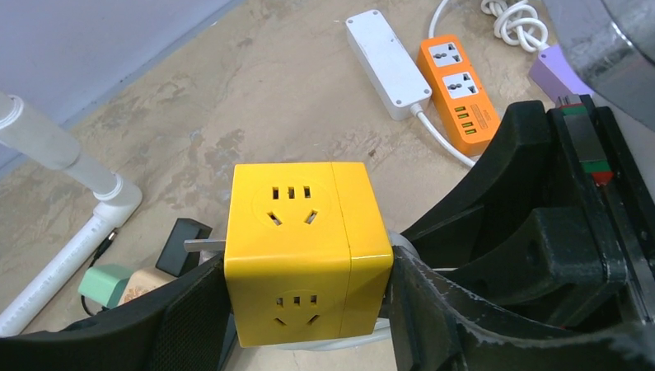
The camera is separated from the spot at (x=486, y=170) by 13.7 centimetres.
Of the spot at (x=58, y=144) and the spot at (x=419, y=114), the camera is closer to the spot at (x=58, y=144).
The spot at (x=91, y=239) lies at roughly 38.5 centimetres from the camera.
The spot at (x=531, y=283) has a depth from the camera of 10.0 centimetres.
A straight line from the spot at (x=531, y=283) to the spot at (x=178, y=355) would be 10.0 centimetres long.
